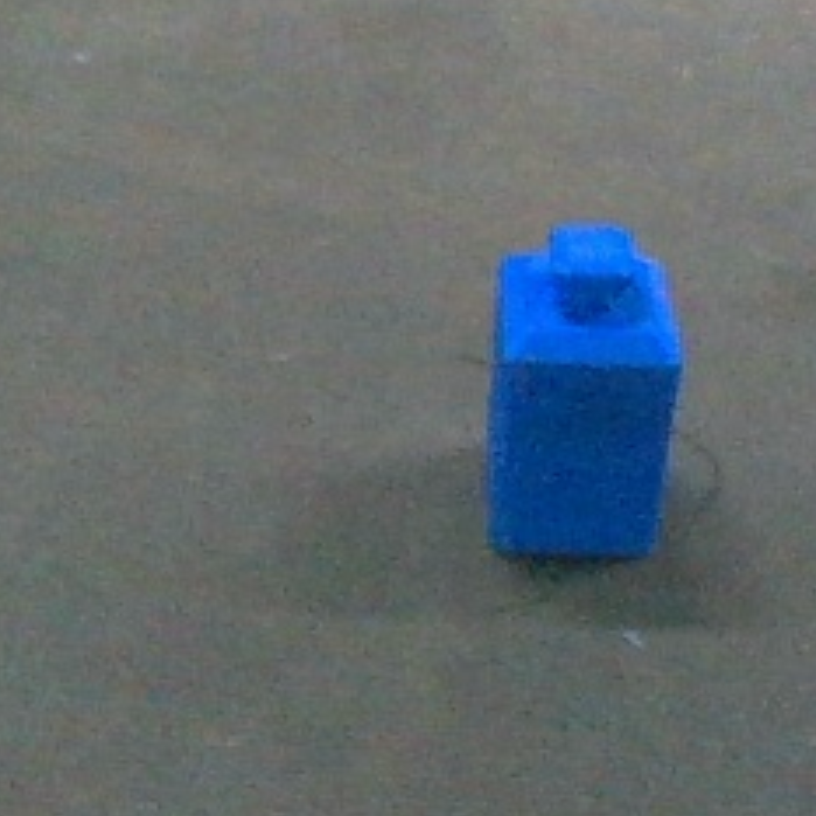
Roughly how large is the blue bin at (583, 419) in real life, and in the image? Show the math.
Physical span ≈ 9.4 cm
Opposite edges: (575, 555), (595, 226)
Apparent span = √((595 - 575)² + (555 - 226)²) = 330 px
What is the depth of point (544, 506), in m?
0.385
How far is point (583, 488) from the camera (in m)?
0.382
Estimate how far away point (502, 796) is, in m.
0.335
